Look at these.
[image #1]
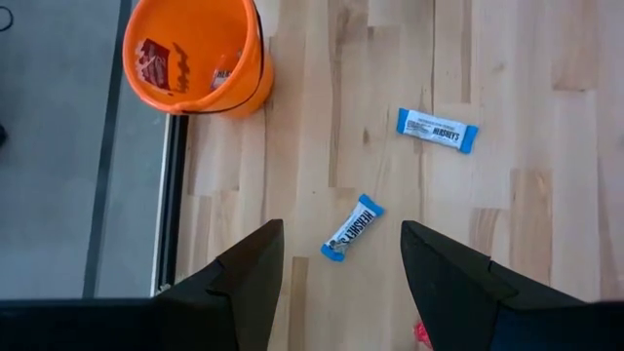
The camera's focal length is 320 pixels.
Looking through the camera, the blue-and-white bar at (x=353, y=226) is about thirty-nine centimetres away.
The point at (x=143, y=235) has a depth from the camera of one hundred forty-nine centimetres.
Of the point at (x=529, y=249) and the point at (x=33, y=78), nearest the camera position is the point at (x=529, y=249).
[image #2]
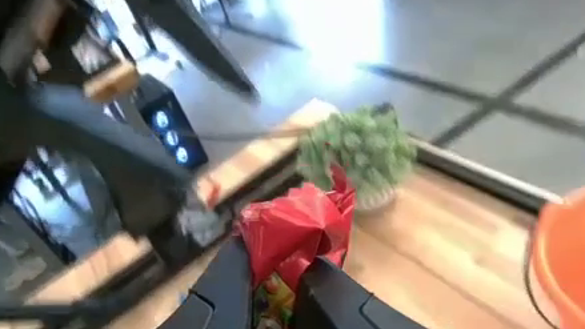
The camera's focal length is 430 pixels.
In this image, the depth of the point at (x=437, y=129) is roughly two hundred five centimetres.
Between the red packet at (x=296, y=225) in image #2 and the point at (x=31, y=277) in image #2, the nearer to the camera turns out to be the red packet at (x=296, y=225) in image #2.
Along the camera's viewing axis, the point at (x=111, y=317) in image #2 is sixty-one centimetres out.
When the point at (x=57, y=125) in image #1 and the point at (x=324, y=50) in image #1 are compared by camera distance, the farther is the point at (x=57, y=125) in image #1.
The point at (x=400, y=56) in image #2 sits two hundred sixty-nine centimetres from the camera.
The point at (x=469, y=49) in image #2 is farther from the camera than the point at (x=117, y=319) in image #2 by one hundred eighty-eight centimetres.
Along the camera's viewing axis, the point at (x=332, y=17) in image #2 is three hundred forty-nine centimetres out.
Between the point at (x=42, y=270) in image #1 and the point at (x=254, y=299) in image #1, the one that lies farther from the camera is the point at (x=42, y=270) in image #1.
